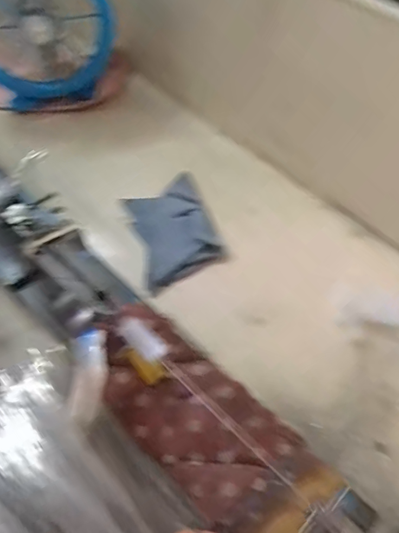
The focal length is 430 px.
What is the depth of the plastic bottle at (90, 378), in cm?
41.1
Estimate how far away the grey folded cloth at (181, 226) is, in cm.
59.4
